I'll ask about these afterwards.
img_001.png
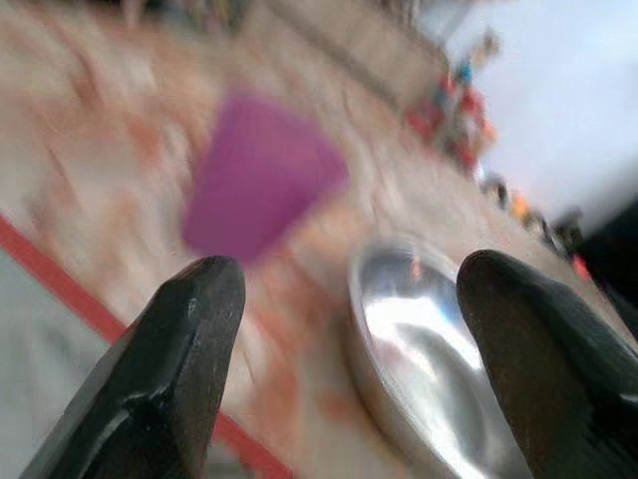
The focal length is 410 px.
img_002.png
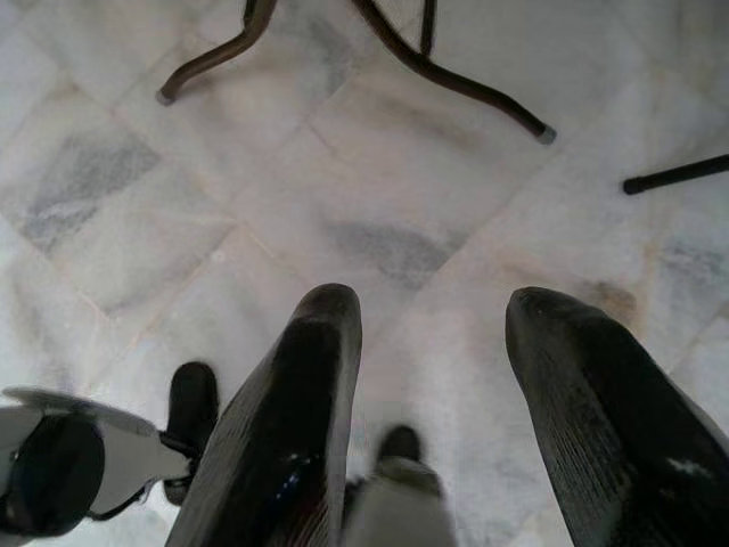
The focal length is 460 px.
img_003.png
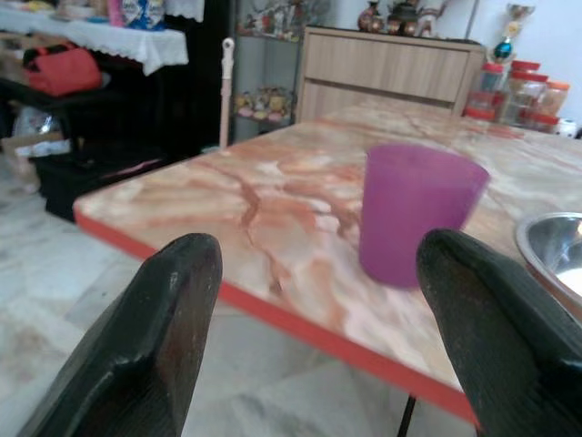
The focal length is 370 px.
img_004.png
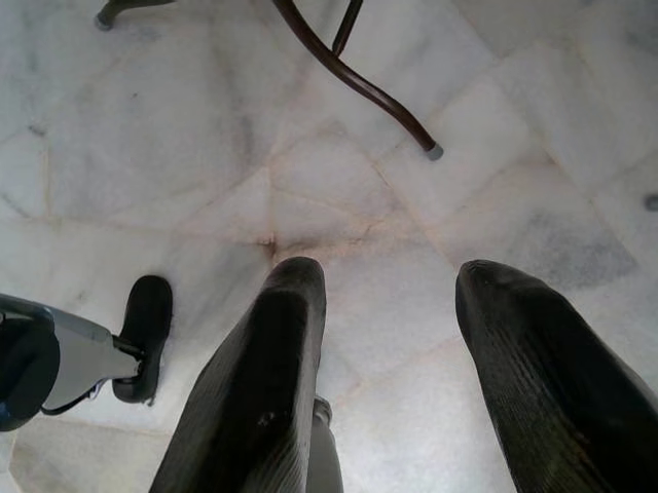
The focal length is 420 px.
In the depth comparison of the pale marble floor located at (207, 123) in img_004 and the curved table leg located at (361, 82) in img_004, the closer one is the curved table leg.
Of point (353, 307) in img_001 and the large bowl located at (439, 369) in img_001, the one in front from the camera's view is point (353, 307) in img_001.
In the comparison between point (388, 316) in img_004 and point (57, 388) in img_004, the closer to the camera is point (57, 388) in img_004.
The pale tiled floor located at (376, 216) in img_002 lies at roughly 697 mm from the camera.
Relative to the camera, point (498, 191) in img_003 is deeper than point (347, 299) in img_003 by 216 mm.
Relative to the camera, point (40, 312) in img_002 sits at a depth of 716 mm.
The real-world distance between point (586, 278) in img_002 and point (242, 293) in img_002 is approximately 503 mm.
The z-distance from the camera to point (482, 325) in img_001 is 90 mm.
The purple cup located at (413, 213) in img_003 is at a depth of 208 mm.
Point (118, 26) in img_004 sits 736 mm from the camera.
